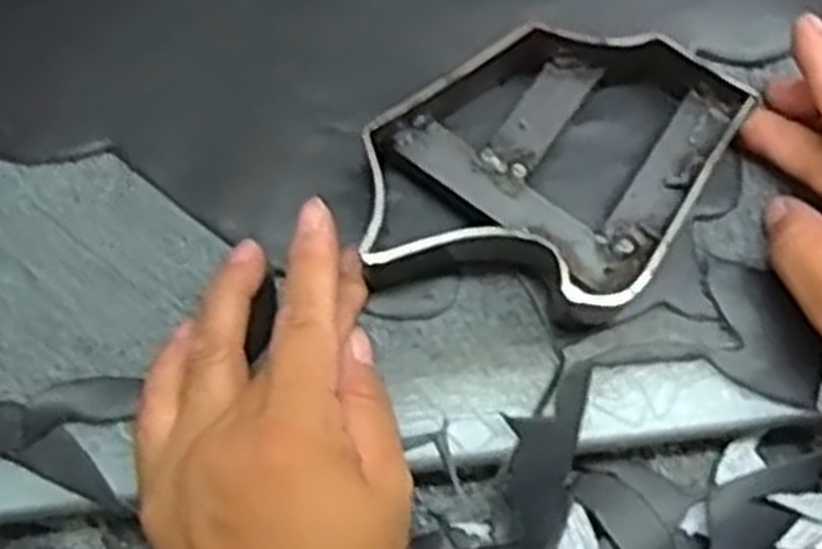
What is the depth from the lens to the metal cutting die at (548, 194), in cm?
39.1
